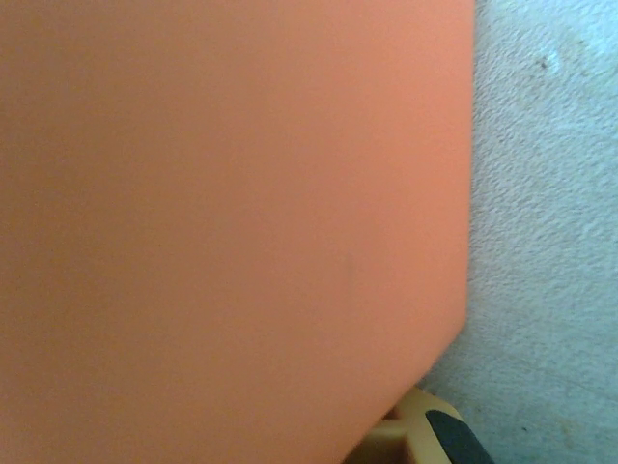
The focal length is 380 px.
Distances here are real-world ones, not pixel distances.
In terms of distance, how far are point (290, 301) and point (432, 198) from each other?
0.029 m

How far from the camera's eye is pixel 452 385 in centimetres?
7.2

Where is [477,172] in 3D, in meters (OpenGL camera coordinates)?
(0.029, 0.010, -0.064)

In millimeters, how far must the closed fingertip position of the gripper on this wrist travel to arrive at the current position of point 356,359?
44

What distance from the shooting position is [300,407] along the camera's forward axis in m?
0.049

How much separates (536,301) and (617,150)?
0.081 ft

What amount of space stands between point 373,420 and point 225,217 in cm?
4.2

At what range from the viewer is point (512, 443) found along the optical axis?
66mm

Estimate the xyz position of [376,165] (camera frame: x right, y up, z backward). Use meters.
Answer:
(0.010, 0.009, -0.052)

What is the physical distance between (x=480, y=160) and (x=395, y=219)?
2.1 centimetres

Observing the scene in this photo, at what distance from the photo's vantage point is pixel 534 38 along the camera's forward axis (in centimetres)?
5.6

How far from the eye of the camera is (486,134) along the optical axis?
0.062 m

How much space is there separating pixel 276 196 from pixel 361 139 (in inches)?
0.58

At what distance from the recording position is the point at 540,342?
61 millimetres

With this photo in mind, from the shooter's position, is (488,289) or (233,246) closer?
(233,246)

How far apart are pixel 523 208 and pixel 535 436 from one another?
38 mm

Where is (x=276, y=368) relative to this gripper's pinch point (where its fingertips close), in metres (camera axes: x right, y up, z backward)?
(-0.004, 0.017, 0.047)

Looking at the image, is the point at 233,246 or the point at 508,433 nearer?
the point at 233,246

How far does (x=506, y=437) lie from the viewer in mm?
66

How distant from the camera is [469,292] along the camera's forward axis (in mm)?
68

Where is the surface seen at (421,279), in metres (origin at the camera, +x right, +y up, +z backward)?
(0.018, -0.008, -0.060)

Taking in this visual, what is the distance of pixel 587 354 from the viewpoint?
5.7 cm
